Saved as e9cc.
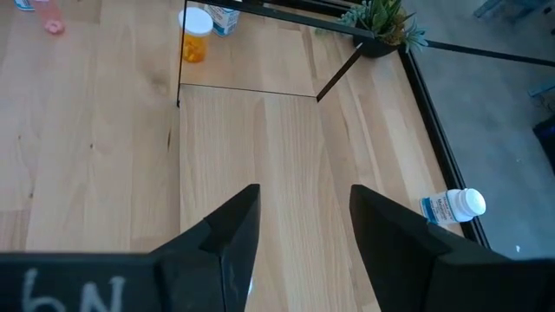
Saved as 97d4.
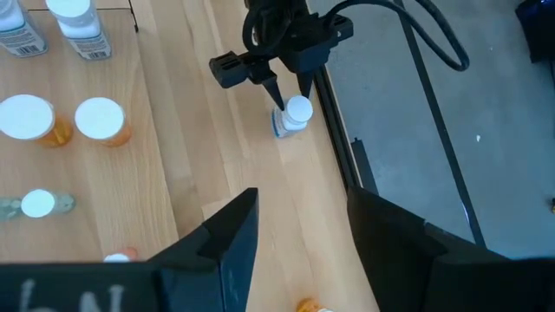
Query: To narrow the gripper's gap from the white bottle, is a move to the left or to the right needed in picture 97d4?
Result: left
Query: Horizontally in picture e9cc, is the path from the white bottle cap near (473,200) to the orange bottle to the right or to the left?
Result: left
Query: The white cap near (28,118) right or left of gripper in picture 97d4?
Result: left
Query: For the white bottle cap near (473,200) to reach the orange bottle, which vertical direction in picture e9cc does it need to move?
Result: up
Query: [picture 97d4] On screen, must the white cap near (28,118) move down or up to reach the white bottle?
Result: up
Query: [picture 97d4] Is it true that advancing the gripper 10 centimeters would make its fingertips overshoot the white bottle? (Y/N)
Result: N
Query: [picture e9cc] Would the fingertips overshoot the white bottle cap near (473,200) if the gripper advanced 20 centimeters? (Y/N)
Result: N
